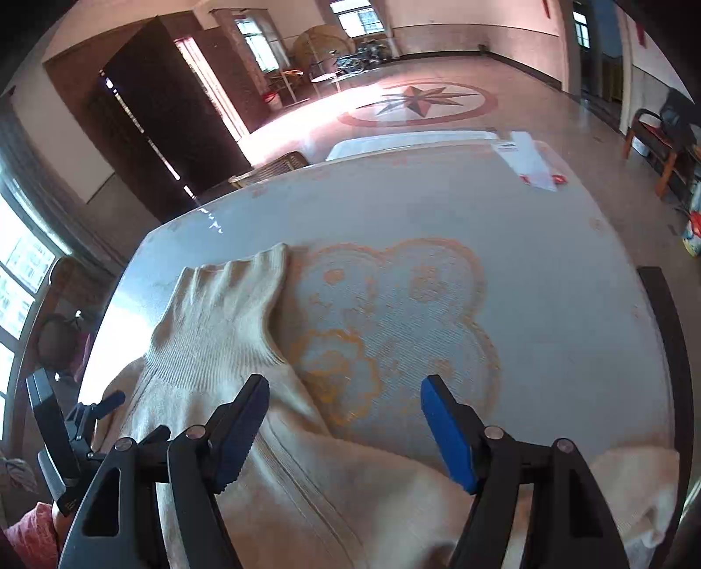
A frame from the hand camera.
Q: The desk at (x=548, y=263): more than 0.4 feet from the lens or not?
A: Yes.
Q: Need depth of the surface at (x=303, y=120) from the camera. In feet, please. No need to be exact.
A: 10 feet.
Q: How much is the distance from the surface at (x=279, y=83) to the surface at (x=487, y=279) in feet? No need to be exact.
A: 18 feet.
